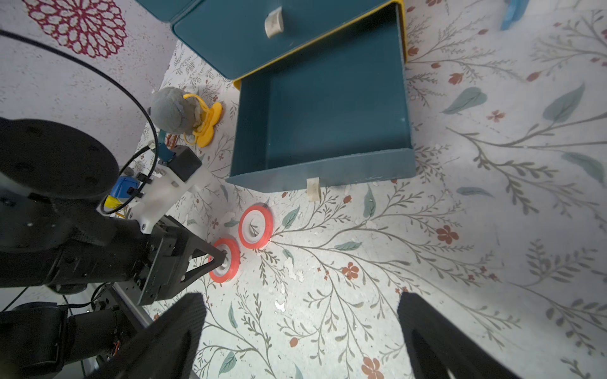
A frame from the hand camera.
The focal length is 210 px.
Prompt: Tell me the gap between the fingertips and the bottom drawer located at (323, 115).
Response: about 22.0 centimetres

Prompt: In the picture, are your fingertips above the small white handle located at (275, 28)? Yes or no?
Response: no

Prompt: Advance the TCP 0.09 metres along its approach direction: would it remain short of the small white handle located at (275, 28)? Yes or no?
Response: yes

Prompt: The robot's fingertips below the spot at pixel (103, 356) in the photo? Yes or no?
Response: no

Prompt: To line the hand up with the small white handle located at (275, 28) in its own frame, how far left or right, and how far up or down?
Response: 2.3 centimetres to the left, 11.8 centimetres up

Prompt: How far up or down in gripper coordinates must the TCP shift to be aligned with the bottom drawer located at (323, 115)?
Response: 4.3 centimetres up

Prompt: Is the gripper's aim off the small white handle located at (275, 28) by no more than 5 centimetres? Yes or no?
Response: no

